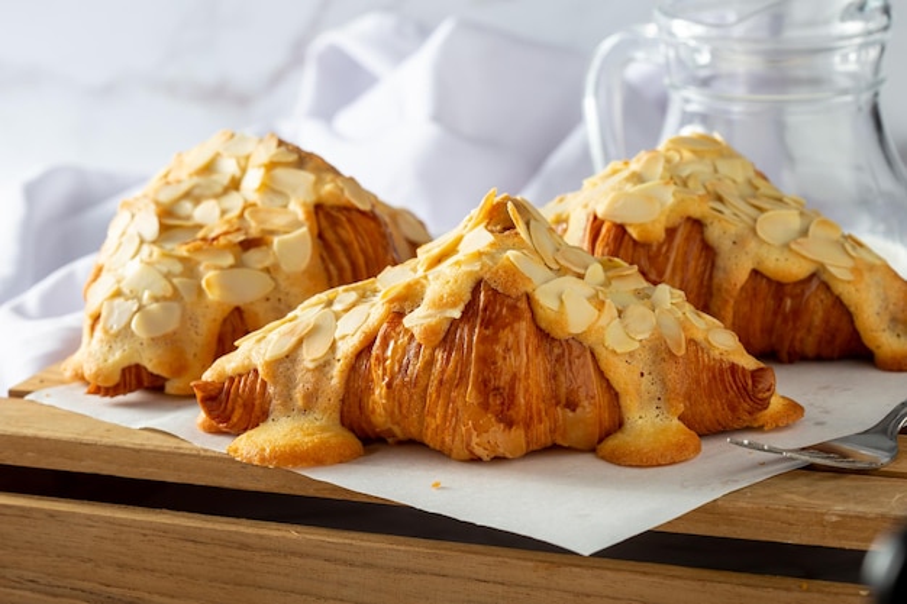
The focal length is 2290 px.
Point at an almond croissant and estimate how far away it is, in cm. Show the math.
Position in the image: (488, 358)
Endpoints: (206, 371), (767, 367)
Size in the image = sqrt((767 - 206)^2 + (371 - 367)^2) = 561 px
True size ≈ 14.2 cm
Distance = focal length * true size / size in the image = 2290 * 14.2 / 561 = 58.0 cm
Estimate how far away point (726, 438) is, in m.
0.588
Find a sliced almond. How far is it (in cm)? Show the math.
Position in the image: (236, 286)
Endpoints: (202, 286), (273, 284)
Size in the image = sqrt((273 - 202)^2 + (286 - 284)^2) = 71 px
True size ≈ 2.0 cm
Distance = focal length * true size / size in the image = 2290 * 2.0 / 71 = 64.5 cm
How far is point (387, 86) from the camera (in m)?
1.032
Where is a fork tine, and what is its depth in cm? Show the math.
Position in the image: (807, 455)
Endpoints: (728, 441), (878, 467)
Size in the image = sqrt((878 - 728)^2 + (467 - 441)^2) = 152 px
True size ≈ 3.7 cm
Distance = focal length * true size / size in the image = 2290 * 3.7 / 152 = 55.7 cm
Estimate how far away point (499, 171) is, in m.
0.997
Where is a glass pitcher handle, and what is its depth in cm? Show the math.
Position in the image: (613, 89)
Endpoints: (594, 168), (633, 26)
Size in the image = sqrt((633 - 594)^2 + (168 - 26)^2) = 147 px
True size ≈ 5.5 cm
Distance = focal length * true size / size in the image = 2290 * 5.5 / 147 = 85.7 cm
